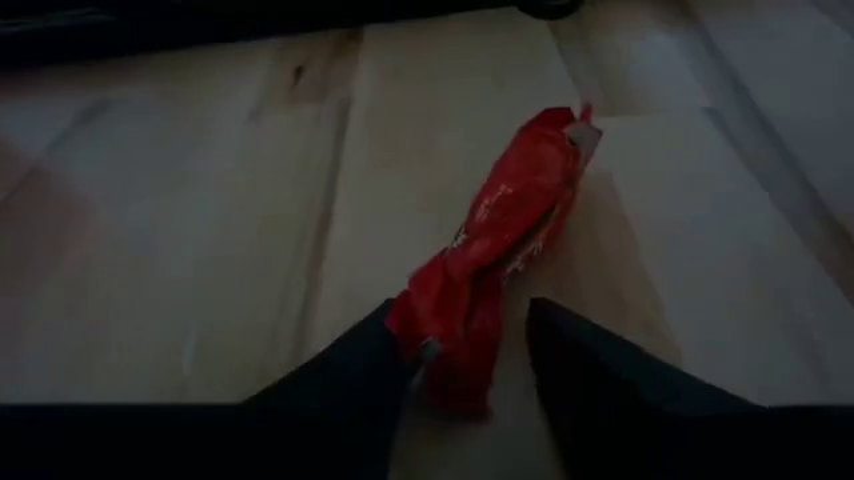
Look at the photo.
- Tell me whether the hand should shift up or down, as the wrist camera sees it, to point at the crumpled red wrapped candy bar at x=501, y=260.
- Up.
